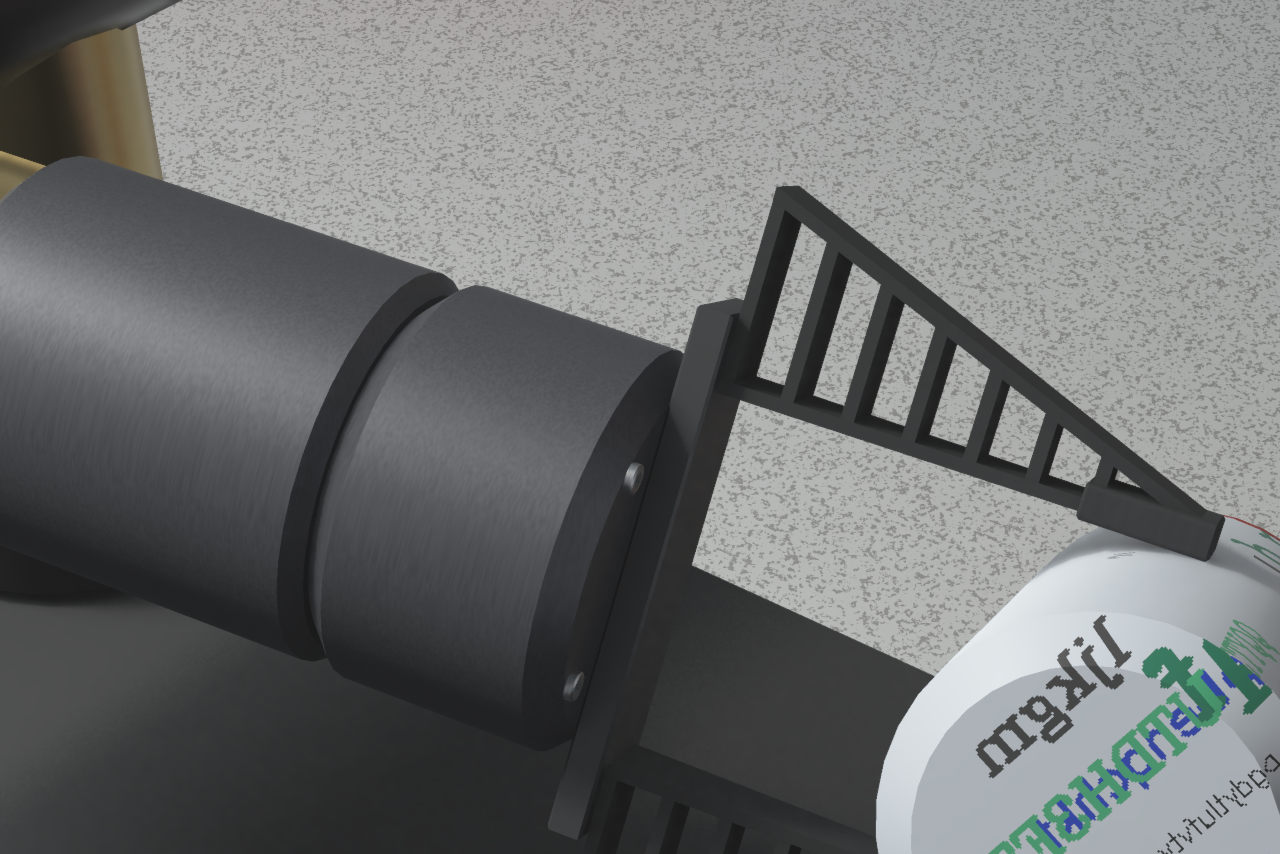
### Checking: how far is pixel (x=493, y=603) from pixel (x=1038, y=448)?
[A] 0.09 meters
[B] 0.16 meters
[A] 0.09 meters

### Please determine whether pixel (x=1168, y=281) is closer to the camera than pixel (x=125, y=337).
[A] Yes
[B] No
[B] No

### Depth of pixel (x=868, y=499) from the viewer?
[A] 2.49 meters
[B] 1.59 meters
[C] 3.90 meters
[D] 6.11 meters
[B] 1.59 meters

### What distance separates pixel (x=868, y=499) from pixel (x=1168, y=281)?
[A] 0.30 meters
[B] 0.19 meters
[A] 0.30 meters

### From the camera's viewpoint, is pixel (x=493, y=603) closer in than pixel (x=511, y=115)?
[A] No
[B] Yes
[B] Yes

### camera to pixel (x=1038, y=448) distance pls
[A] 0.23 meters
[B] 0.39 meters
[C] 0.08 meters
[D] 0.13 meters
[B] 0.39 meters

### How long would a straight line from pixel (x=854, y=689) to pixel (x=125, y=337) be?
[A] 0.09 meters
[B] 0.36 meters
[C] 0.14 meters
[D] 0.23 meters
[D] 0.23 meters

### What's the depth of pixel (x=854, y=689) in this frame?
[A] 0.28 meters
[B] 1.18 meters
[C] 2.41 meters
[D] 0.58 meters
[D] 0.58 meters

